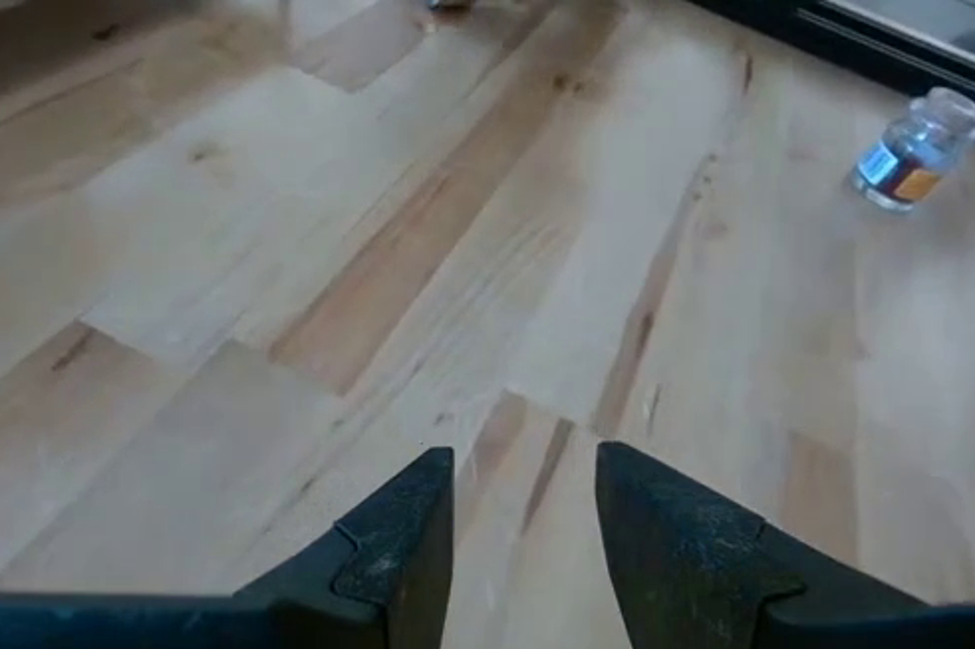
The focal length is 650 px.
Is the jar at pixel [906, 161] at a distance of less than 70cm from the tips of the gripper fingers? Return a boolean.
True
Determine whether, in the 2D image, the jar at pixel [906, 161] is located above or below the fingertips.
Above
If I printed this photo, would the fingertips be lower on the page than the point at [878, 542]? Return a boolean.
False
